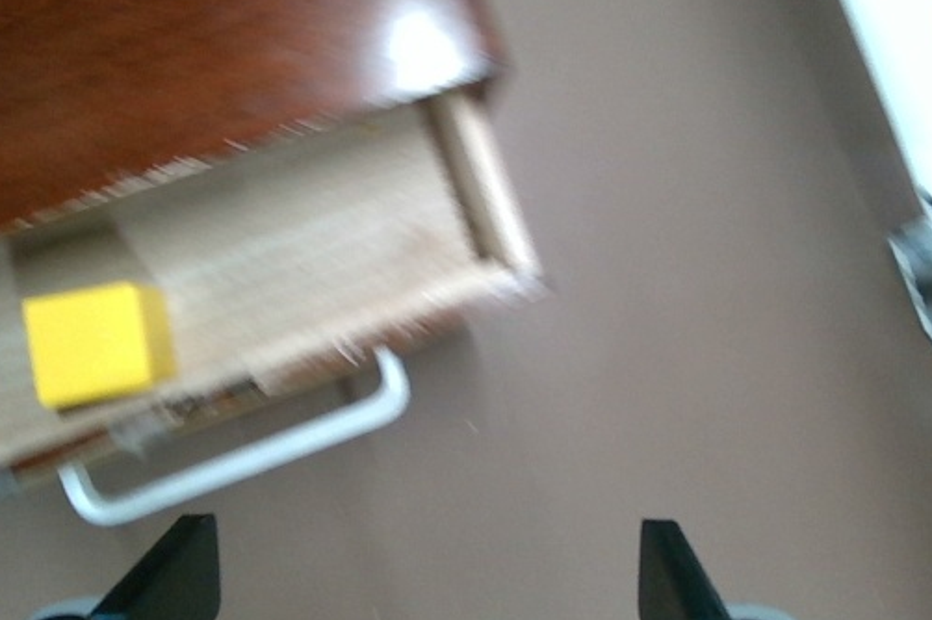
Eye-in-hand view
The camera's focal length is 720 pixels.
[request] Roughly how far is the block at (99,346) from the handle at (258,450) in the actual scene?
[reply] 19.6 cm
[request] To grasp the block, what opening width is needed?
[reply] 6.3 cm
[request] Which is nearer to the camera, would you say: the handle or the tray?
[reply] the tray
